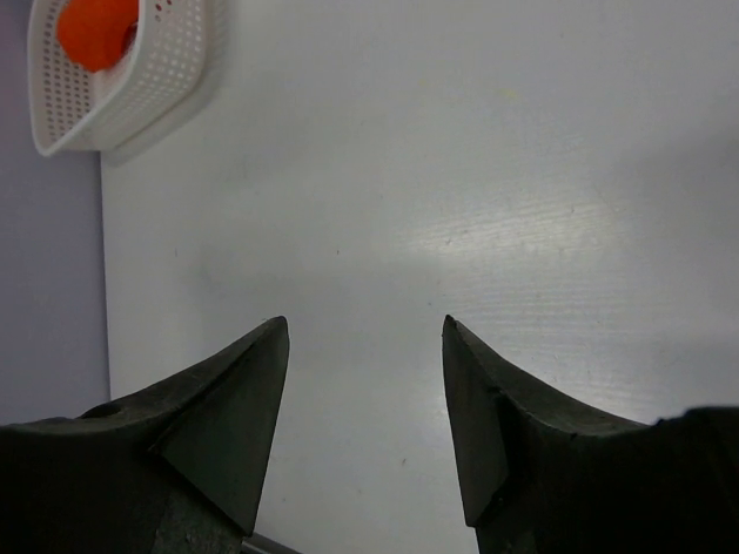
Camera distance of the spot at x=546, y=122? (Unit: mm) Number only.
286
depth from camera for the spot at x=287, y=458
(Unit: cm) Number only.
45.0
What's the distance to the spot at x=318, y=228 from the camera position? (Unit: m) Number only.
0.418
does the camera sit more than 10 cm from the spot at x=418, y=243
yes
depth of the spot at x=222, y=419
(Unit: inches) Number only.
3.6
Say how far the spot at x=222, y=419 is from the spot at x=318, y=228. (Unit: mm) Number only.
335
